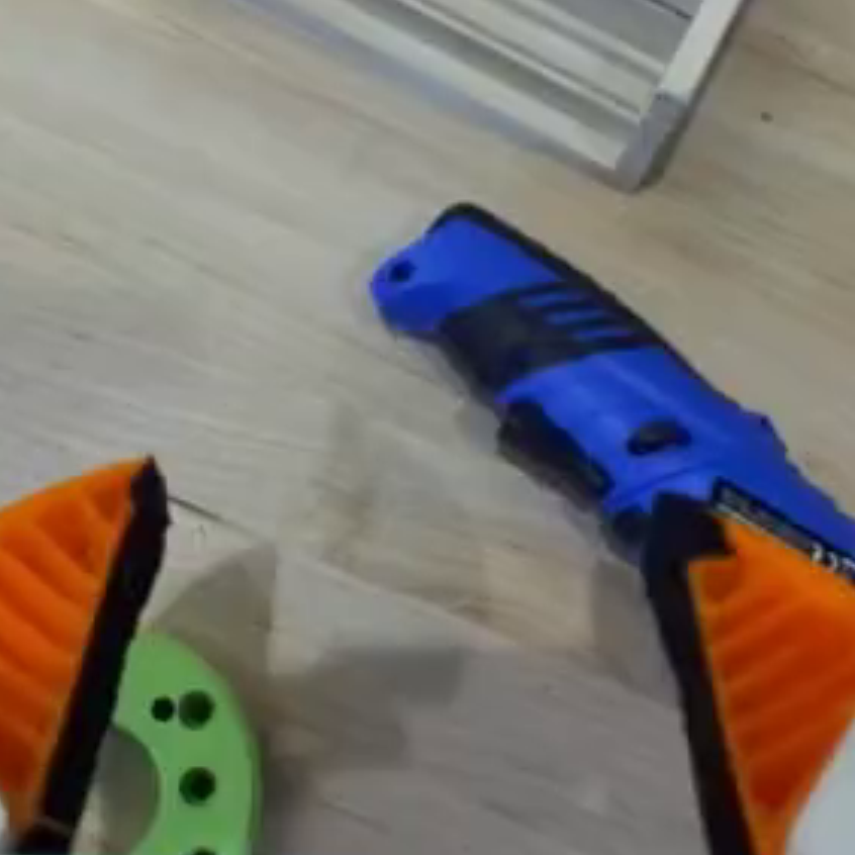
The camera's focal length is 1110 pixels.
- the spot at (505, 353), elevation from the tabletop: 30 mm
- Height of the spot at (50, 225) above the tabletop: 0 mm
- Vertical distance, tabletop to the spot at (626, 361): 38 mm
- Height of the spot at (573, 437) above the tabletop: 31 mm
